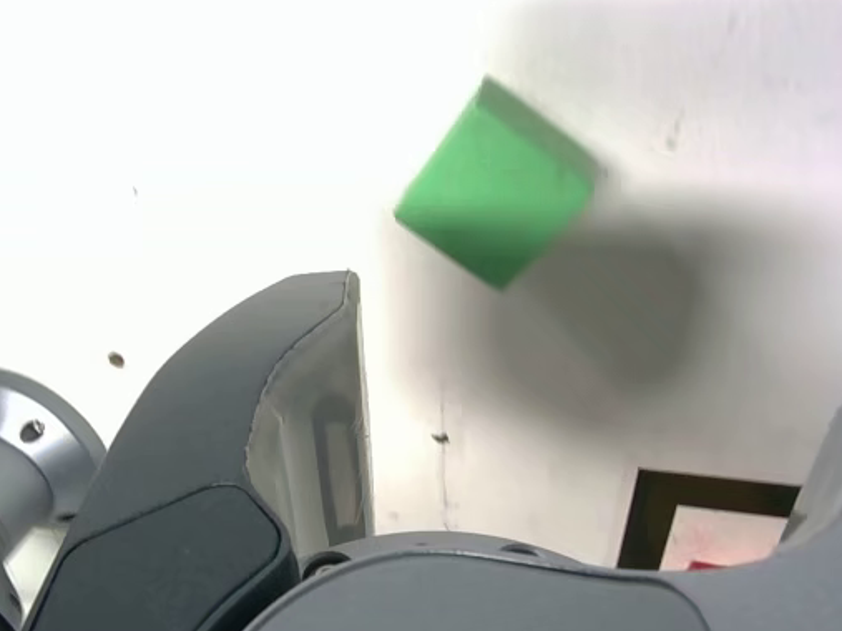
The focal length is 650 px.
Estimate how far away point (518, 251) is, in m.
0.18
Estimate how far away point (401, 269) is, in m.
0.24
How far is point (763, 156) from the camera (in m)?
0.19
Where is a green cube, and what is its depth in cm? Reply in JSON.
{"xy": [505, 183], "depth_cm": 17.5}
